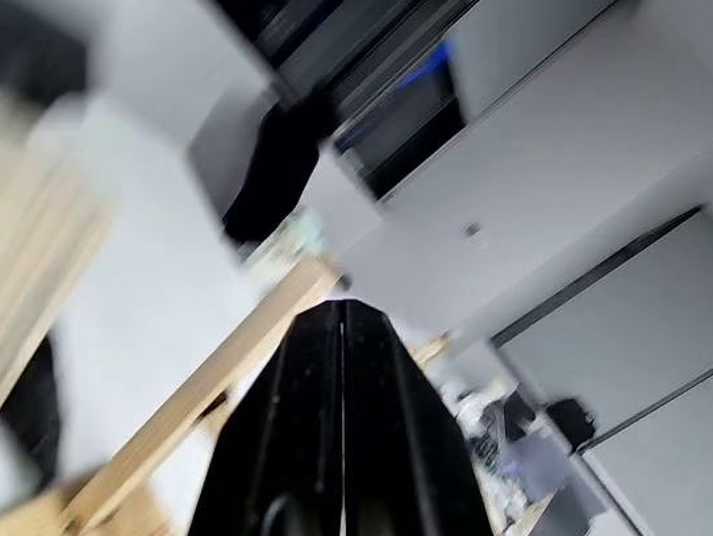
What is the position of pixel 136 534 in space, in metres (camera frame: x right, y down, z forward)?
(-0.154, 0.186, 0.269)

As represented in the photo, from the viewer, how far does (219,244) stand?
74.0 cm

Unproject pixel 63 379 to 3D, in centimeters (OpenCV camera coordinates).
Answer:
(-23.8, 9.1, 32.0)

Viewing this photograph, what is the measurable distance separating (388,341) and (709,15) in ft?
9.05

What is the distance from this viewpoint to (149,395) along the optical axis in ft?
1.25

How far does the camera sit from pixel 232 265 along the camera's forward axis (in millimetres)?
732

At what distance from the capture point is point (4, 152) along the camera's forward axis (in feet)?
0.31

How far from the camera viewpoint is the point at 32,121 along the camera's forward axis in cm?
14.8

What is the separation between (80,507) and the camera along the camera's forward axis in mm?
237

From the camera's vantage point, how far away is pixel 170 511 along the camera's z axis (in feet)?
1.04

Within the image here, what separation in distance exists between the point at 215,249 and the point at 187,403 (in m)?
0.55

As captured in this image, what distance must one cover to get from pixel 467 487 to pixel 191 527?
37 millimetres

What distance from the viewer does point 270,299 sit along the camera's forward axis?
0.19m

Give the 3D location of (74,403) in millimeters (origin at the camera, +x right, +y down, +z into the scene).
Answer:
(-226, 109, 315)

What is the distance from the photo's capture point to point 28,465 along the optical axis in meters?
0.26

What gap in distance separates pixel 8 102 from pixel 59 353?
0.29 metres
